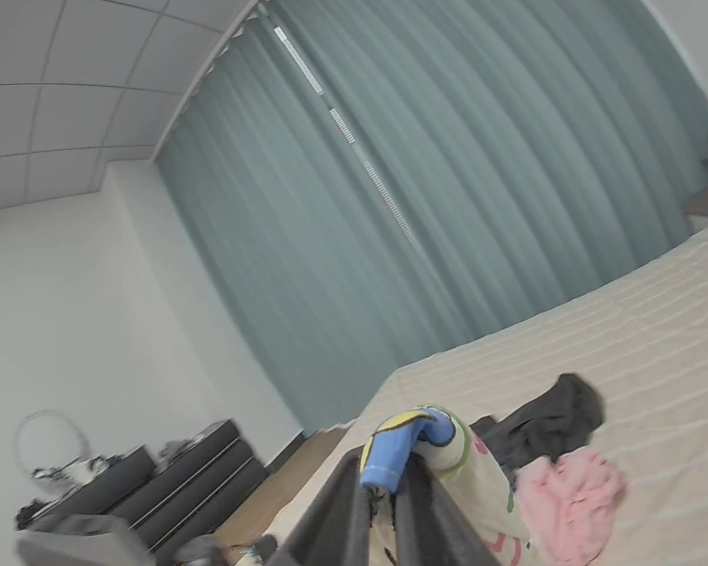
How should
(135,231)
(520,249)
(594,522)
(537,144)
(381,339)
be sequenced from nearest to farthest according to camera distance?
(594,522)
(537,144)
(520,249)
(381,339)
(135,231)

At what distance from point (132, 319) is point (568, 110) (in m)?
3.151

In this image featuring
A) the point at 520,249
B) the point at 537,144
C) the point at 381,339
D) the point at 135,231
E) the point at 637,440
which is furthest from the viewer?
the point at 135,231

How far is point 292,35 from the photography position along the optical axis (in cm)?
159.5

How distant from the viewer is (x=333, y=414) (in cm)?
228.3

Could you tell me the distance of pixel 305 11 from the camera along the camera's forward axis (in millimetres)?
1510

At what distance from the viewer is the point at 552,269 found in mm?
1312

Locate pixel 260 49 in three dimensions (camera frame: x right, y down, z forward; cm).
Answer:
(-64.1, -154.3, 173.1)

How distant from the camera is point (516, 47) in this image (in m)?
1.098

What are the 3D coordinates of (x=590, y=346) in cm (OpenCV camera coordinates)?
(66.4, 17.9, 72.3)

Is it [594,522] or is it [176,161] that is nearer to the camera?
[594,522]

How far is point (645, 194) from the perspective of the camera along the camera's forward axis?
1.014m

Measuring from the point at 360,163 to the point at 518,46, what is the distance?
0.989 meters

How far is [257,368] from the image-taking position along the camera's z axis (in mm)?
2494

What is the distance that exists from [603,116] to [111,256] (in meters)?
3.449

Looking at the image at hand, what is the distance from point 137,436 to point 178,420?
1.145 feet

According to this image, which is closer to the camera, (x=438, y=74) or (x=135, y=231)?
(x=438, y=74)

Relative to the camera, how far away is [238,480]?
6.371 ft

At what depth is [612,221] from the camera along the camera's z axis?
112.0 centimetres

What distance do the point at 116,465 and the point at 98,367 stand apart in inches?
30.42

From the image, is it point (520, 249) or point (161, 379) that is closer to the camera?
point (520, 249)

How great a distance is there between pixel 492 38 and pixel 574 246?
41.41 inches

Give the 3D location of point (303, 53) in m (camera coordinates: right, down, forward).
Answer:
(-0.318, -1.367, 1.596)
